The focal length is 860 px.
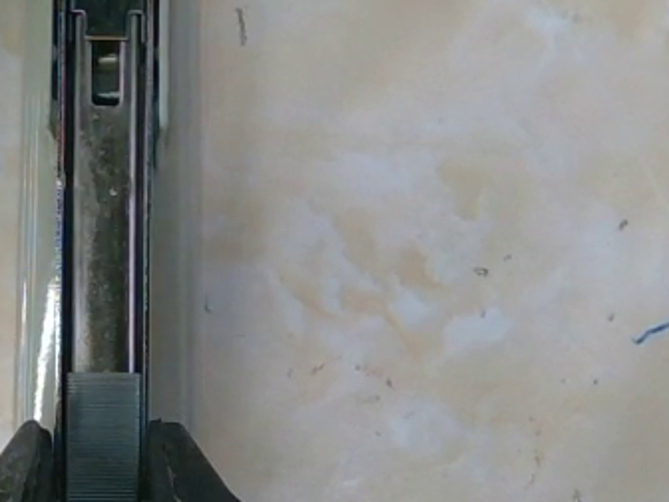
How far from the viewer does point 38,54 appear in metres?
0.163

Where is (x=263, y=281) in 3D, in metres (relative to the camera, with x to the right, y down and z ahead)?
(-0.014, 0.006, 0.170)

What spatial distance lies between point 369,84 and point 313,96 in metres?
0.011

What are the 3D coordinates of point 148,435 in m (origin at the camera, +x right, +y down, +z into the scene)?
(-0.029, 0.029, 0.132)

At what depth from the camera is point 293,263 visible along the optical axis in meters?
0.171

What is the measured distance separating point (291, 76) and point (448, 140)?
0.033m

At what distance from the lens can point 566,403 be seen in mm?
180

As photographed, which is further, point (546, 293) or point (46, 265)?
point (546, 293)

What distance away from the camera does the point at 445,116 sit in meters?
0.179

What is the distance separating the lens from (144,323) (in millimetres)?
136

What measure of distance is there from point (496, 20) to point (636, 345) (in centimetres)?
6.9

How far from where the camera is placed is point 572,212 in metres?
0.183

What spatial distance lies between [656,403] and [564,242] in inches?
1.43

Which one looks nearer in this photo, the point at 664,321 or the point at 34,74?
the point at 34,74

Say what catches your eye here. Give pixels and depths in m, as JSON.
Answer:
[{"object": "staples", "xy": [102, 475], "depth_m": 0.129}]

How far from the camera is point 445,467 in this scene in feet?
0.572

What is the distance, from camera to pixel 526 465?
17.8 cm
